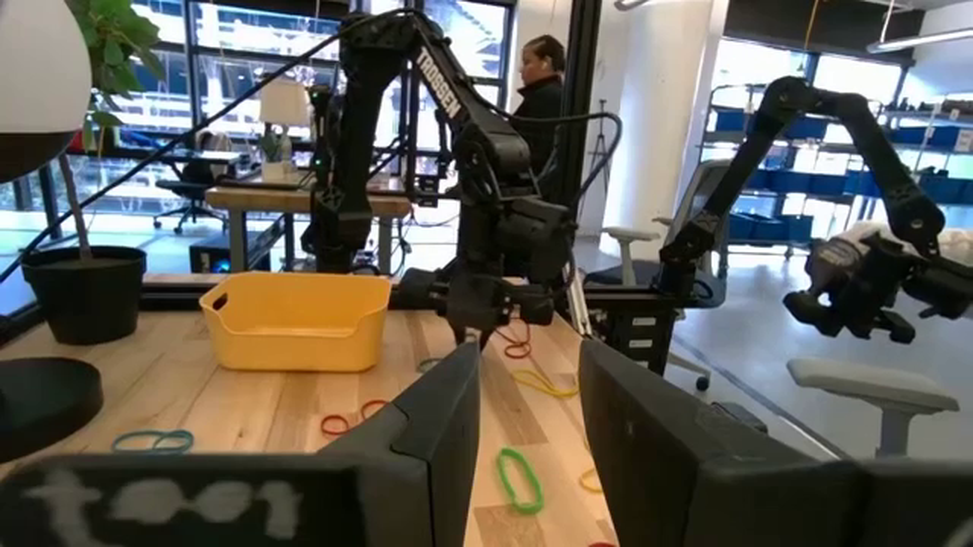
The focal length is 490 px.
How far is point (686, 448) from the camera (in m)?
0.06
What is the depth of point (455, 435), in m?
0.07
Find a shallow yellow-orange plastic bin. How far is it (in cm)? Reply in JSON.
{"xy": [292, 321], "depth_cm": 66.9}
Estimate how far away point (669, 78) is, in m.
3.82
